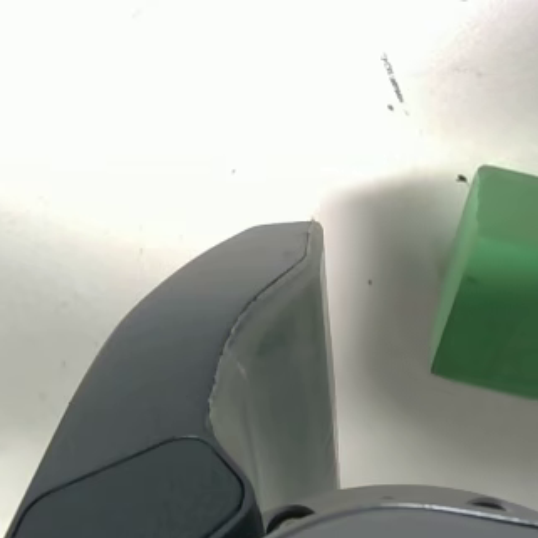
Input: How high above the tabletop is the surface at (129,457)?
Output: 11.7 centimetres
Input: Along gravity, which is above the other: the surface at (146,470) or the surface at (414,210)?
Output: the surface at (146,470)
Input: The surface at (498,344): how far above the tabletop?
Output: 3.8 centimetres
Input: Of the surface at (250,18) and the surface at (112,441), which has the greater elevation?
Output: the surface at (112,441)
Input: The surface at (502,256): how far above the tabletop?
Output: 3.7 centimetres
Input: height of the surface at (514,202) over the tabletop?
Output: 1.7 centimetres
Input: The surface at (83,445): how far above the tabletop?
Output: 11.6 centimetres
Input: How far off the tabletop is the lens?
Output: 16.2 centimetres
